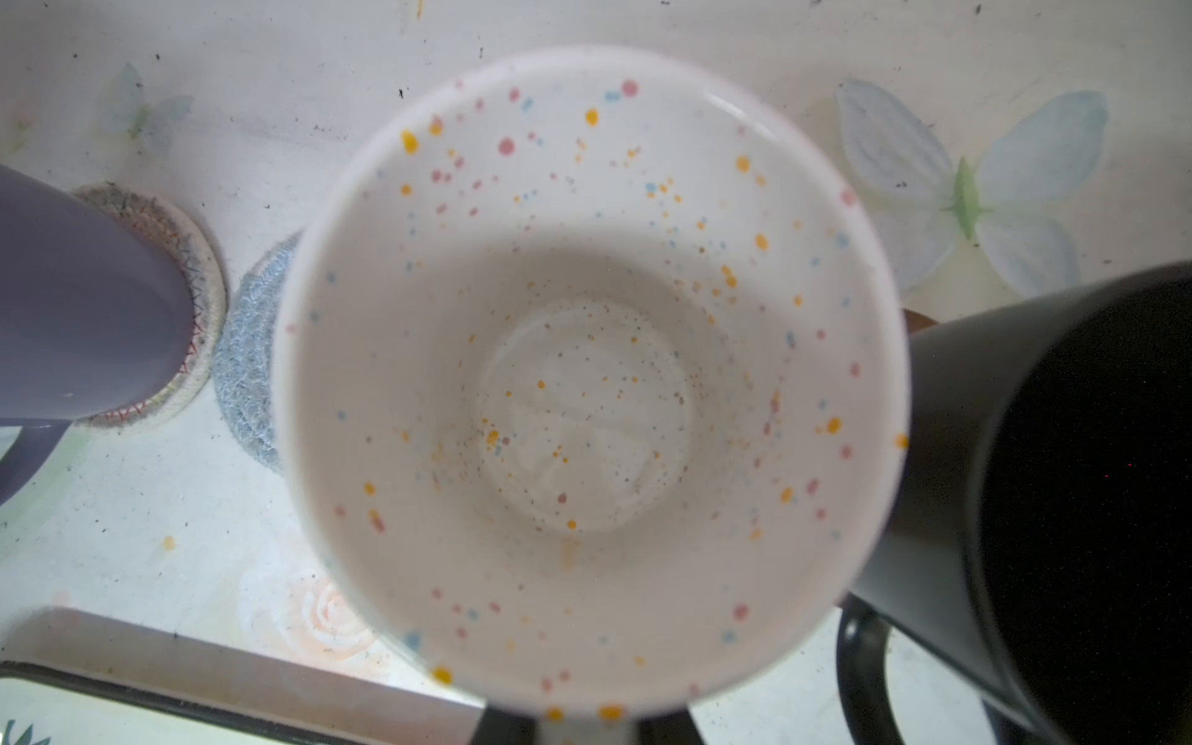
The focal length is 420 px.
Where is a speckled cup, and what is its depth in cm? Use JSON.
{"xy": [590, 358], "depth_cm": 14.0}
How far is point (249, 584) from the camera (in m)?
0.187
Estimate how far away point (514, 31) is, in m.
0.187
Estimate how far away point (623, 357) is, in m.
0.140
